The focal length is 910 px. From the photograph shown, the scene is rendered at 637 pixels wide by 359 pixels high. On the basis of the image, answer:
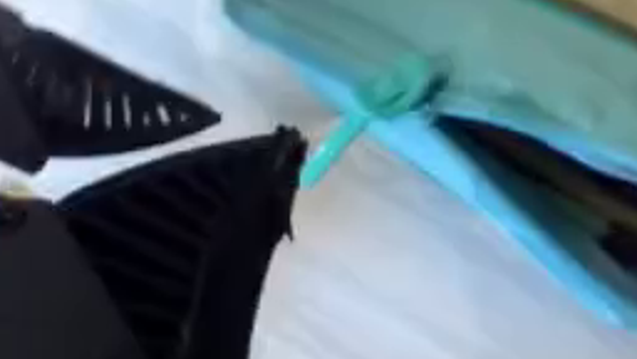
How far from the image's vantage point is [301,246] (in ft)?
1.56

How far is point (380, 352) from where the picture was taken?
45.6 centimetres

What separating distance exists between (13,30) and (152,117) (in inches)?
2.20

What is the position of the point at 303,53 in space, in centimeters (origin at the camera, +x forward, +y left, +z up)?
(32.9, 0.5, 4.5)

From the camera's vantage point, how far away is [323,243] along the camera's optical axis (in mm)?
467

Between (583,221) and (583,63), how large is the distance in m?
0.06

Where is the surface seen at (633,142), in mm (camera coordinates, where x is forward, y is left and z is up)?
(269, -97, 11)

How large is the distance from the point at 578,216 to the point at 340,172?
6.19 inches

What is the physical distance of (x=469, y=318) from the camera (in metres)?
0.42

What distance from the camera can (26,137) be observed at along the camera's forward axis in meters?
0.34

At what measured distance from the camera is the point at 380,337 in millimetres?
455

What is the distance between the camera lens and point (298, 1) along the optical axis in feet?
1.13

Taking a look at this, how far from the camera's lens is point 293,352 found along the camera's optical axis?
1.608 ft

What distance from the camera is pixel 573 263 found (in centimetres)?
28.8

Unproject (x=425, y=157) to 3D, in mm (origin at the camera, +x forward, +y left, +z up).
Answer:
(320, -37, 8)

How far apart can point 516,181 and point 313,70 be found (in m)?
0.08
